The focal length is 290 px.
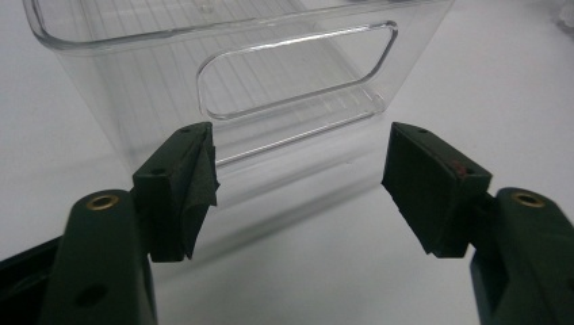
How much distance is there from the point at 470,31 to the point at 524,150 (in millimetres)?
133

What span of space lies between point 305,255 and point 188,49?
99 millimetres

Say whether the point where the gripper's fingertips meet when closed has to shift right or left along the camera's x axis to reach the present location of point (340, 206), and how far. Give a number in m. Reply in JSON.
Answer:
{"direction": "right", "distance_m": 0.023}

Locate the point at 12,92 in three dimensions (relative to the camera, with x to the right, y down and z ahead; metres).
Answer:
(-0.148, -0.038, 0.157)

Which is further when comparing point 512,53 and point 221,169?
point 512,53

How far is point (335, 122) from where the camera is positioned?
0.18 m

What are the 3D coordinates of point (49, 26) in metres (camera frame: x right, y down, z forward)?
(-0.152, -0.087, 0.187)

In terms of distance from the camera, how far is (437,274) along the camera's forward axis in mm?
142

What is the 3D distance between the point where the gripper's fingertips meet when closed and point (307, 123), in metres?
0.07

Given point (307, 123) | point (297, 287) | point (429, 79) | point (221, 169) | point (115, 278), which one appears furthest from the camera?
point (429, 79)

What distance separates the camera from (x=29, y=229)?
12.4 cm

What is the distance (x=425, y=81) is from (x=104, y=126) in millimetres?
208

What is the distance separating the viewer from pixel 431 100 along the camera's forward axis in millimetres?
206

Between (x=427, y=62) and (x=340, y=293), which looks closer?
(x=340, y=293)

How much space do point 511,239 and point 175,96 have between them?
0.10m

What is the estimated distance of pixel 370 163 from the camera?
170mm

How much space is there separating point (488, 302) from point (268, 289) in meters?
0.08

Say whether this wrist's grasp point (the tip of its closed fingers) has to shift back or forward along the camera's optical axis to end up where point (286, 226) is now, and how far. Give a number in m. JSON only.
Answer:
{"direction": "forward", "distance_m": 0.035}

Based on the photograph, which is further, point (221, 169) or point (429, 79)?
point (429, 79)

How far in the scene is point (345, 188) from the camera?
0.520ft

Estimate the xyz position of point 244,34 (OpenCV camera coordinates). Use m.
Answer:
(-0.013, -0.040, 0.091)

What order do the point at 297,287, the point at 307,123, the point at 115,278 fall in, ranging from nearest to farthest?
the point at 115,278 < the point at 297,287 < the point at 307,123

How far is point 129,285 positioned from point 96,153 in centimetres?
12.1

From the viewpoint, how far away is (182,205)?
76 millimetres

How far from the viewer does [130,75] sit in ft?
0.28

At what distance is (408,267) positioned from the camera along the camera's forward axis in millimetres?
142

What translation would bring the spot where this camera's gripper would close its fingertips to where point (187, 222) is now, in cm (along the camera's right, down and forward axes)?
(-3.2, 2.1, -2.8)
